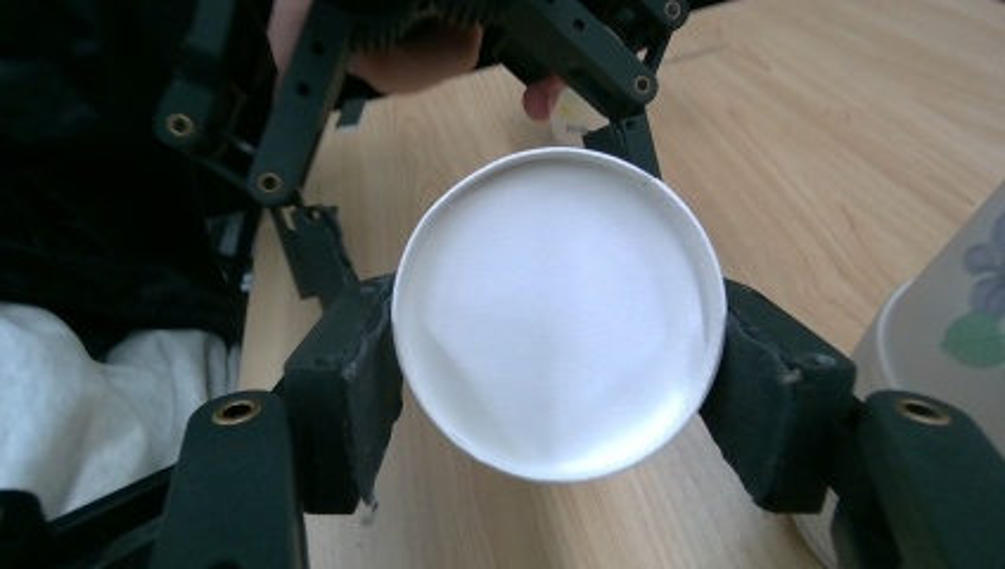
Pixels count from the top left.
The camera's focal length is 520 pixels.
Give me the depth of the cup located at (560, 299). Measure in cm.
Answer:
8.5
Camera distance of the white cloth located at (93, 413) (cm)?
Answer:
21.0
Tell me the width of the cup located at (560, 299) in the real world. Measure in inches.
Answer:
2.1
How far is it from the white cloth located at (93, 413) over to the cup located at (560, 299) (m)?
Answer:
0.223
